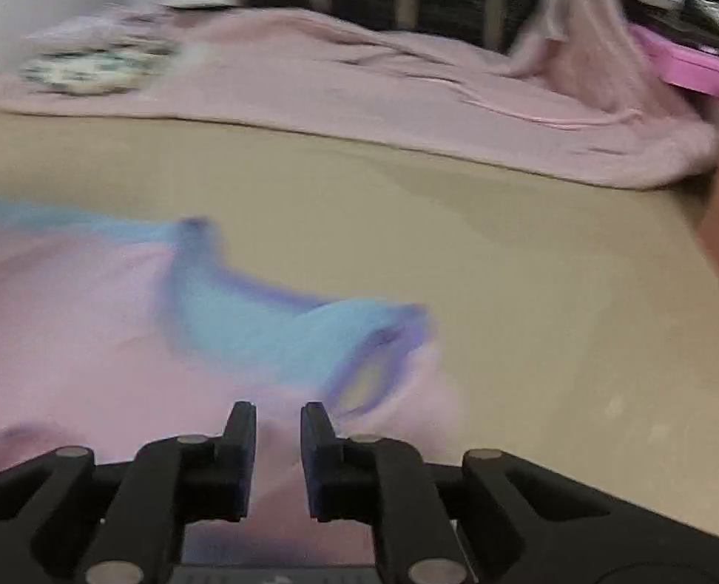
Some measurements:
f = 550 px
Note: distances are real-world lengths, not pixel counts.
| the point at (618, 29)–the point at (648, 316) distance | 16.2 inches. |
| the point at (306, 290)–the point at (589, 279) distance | 7.6 inches. |
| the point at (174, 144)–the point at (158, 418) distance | 13.6 inches. |
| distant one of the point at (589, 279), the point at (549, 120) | The point at (549, 120). |
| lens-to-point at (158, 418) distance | 8.6 inches. |
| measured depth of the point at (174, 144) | 19.3 inches. |
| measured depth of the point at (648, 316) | 12.9 inches. |
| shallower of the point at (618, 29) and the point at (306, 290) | The point at (306, 290). |
